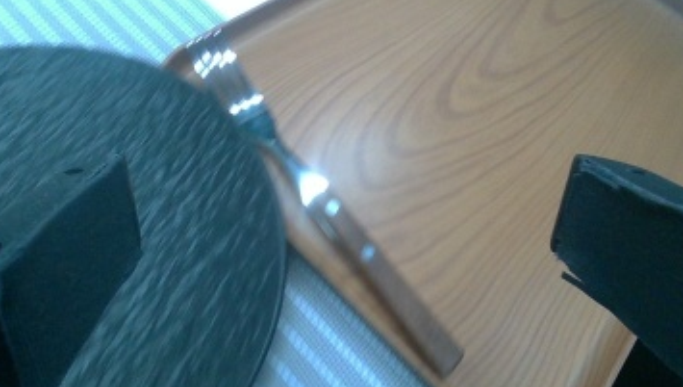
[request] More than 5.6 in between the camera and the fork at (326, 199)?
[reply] Yes.
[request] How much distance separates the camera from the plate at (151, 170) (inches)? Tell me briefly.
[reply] The plate at (151, 170) is at a depth of 7.3 in.
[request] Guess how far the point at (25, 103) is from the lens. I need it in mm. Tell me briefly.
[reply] Along the camera's viewing axis, the point at (25, 103) is 187 mm out.
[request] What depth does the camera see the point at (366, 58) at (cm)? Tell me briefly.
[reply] The z-distance from the camera to the point at (366, 58) is 26.3 cm.
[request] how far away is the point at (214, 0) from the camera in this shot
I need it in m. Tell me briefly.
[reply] The estimated depth of the point at (214, 0) from the camera is 0.265 m.
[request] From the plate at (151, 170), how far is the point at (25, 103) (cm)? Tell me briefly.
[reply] The estimated distance from the point at (25, 103) to the plate at (151, 170) is 6.8 cm.
